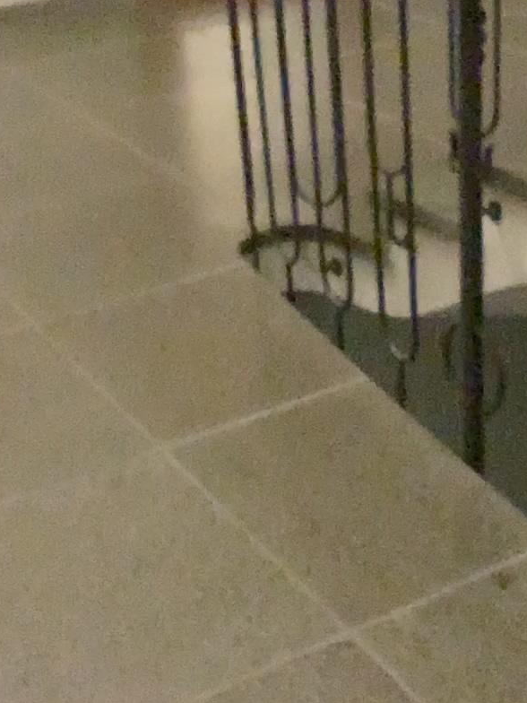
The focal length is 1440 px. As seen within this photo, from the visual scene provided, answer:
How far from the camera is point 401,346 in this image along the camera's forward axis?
9.77ft

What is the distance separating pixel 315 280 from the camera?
3.31 m

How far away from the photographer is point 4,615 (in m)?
2.33

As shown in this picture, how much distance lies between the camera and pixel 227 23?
3.39 metres

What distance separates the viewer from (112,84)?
4911 millimetres

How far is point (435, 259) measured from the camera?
3.15m

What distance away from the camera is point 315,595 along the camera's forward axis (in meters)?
2.33

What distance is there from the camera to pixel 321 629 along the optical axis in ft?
7.37

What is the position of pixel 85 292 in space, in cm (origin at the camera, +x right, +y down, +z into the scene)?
(-42, -14, 340)

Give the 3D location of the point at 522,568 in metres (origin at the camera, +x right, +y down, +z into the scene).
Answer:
(0.42, 0.35, 2.33)

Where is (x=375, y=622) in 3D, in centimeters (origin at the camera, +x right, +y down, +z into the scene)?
(17, 42, 225)

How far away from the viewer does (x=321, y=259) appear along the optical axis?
3.39 metres
